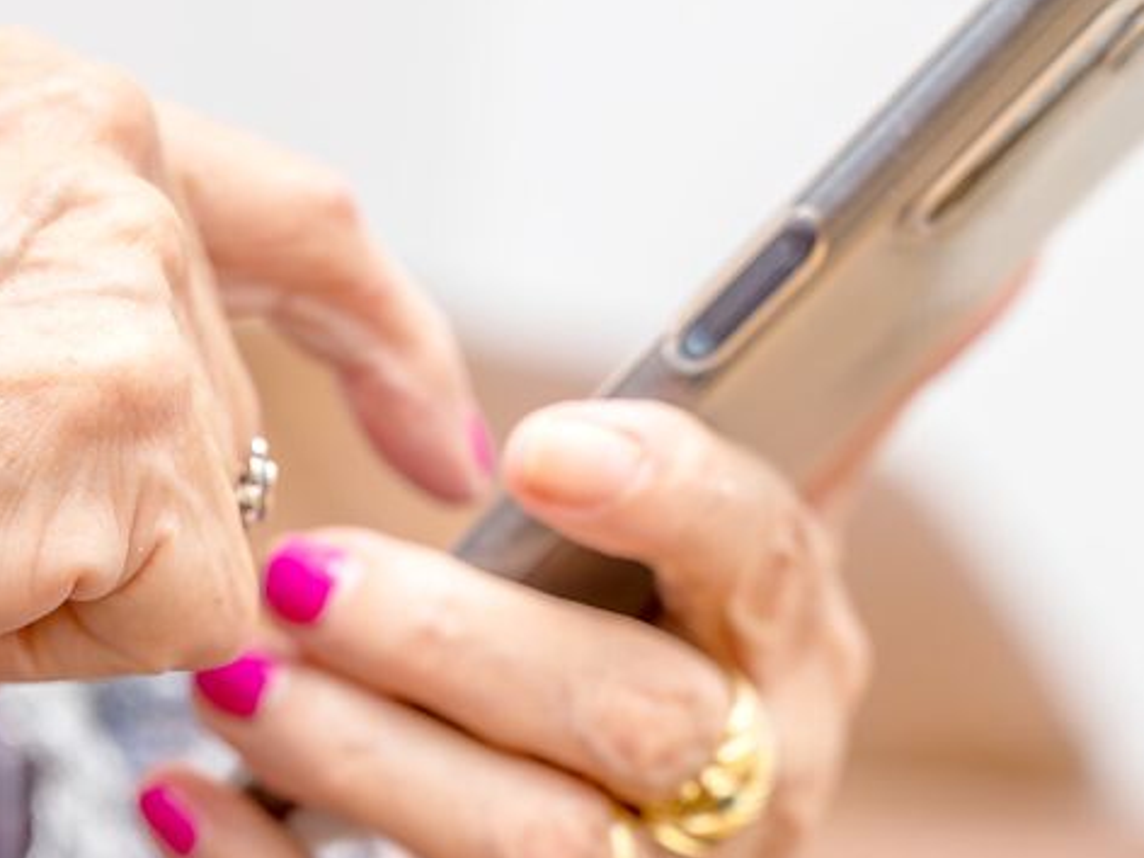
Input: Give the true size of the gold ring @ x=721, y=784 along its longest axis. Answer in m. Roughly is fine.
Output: 0.02 metres
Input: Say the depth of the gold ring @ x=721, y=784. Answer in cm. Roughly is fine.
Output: 40 centimetres
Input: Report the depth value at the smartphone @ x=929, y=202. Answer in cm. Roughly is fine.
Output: 37 centimetres
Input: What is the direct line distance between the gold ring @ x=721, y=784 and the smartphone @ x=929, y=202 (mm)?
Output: 85 millimetres
